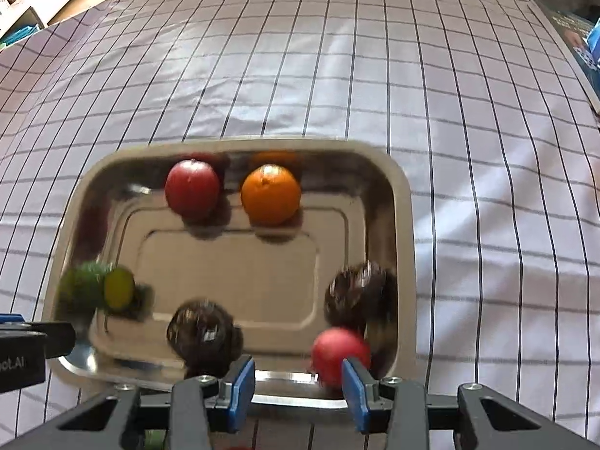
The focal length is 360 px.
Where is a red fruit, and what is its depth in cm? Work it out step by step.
Location: (336, 343)
Endpoints: (315, 371), (362, 338)
Size in the image = √((362 - 315)² + (371 - 338)²) = 57 px
True size ≈ 3.3 cm
Depth = focal length · true size / size in the image = 360 · 3.3 / 57 = 20.8 cm
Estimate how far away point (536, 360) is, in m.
0.219
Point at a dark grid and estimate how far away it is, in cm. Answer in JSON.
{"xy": [415, 62], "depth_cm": 31.5}
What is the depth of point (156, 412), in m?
0.083
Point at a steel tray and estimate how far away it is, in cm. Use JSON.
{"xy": [272, 278], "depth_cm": 25.2}
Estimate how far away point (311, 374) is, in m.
0.230
